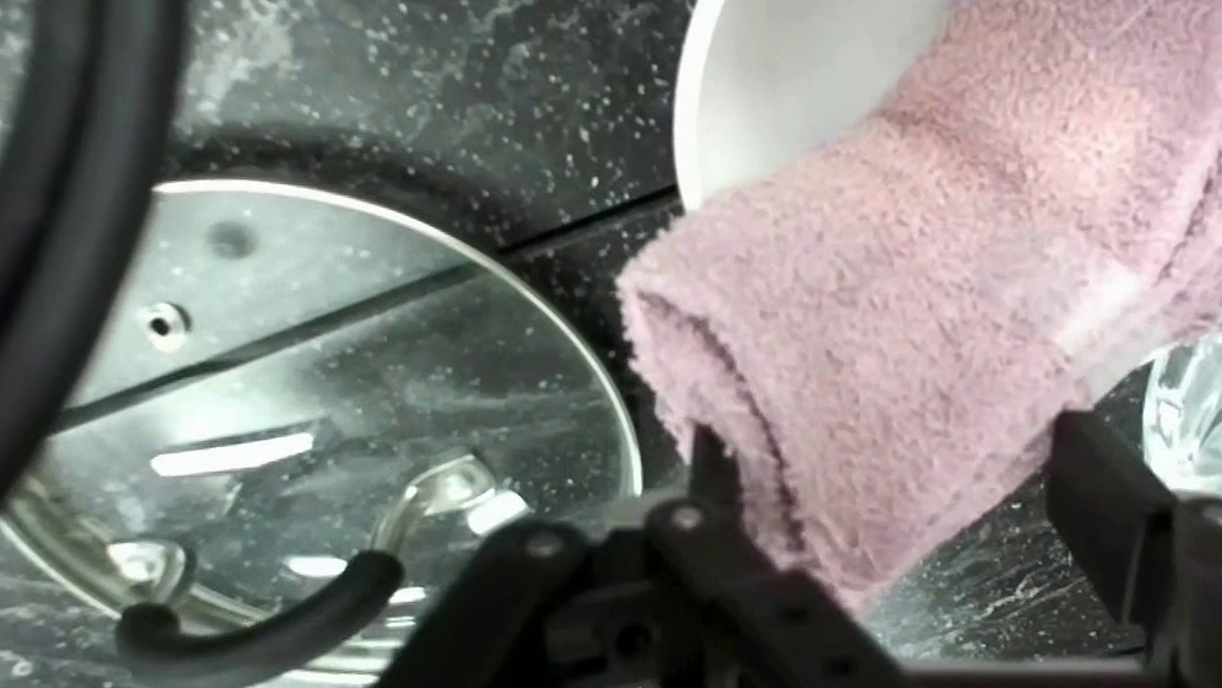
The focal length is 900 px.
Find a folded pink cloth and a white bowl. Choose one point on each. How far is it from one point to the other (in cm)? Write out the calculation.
Folded pink cloth: at (918, 274), depth ≈ 16.1 cm
White bowl: at (795, 54), depth ≈ 17.2 cm
Offset in the image plane ≈ 4.8 cm
Depth offset = 17.2 - 16.1 = 1.1 cm
Total distance = √(offset in the image plane² + depth offset²) = √(4.8² + 1.1²) = 4.9 cm
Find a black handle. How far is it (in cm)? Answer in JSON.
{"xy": [263, 645], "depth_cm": 18.5}
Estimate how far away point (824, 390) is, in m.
0.148
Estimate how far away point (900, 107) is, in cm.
18.4
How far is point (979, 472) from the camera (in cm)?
15.6
